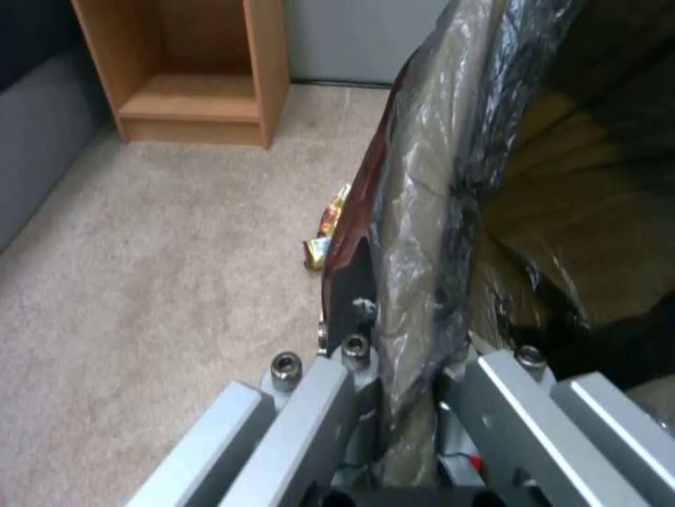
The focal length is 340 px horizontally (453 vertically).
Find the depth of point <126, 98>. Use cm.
Roughly 88.3 centimeters
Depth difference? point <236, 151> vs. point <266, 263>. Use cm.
Roughly 23.0 centimeters
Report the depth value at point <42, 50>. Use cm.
Roughly 72.0 centimeters
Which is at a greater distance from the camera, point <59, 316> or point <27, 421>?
Point <59, 316>
